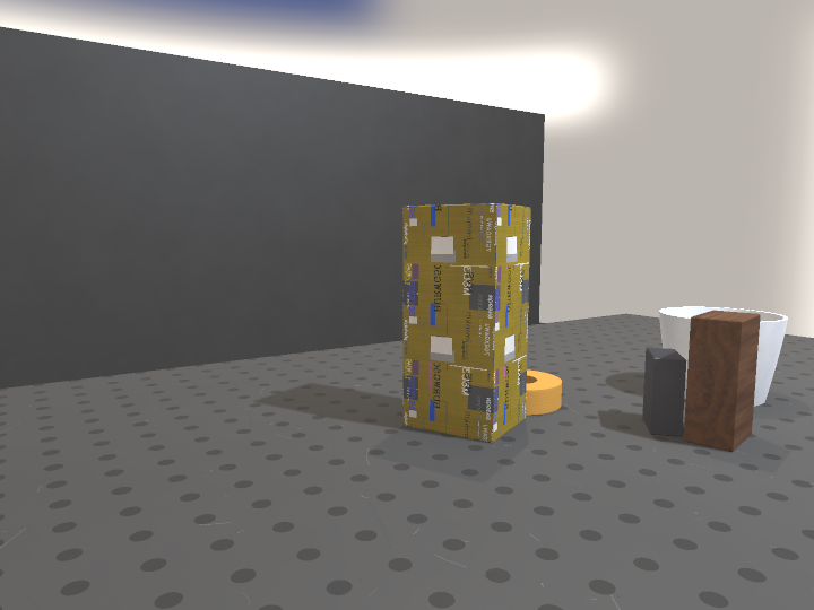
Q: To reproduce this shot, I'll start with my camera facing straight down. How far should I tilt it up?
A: 83 degrees.
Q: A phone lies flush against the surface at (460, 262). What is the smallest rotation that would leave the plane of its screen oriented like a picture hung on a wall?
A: 0 degrees.
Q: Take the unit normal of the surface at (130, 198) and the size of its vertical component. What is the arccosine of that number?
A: 90 degrees.
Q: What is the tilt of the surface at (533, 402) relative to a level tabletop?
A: 90 degrees.
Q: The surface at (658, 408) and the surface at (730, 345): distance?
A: 6.4 centimeters.
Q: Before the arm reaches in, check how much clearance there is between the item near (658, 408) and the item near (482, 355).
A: 8.4 centimeters.
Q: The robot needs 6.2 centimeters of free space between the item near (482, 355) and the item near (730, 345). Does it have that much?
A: Yes.
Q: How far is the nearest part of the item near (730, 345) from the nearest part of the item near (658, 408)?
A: 0.3 centimeters.
